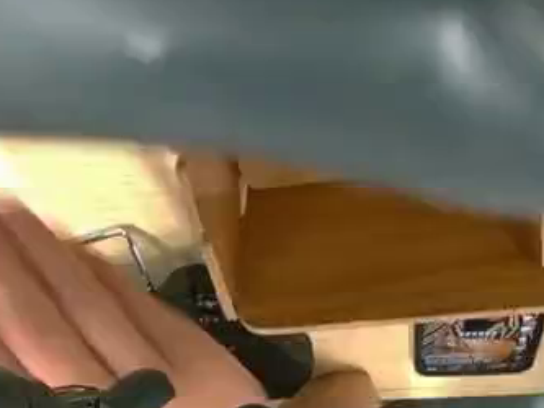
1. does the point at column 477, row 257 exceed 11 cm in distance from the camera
yes
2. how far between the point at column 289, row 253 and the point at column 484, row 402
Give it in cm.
around 38.3 cm
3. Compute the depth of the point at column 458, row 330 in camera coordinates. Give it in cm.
around 46.6 cm
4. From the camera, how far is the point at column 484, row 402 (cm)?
around 56.0 cm
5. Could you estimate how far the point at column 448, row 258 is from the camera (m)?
around 0.228 m
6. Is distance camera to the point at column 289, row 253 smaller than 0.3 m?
yes
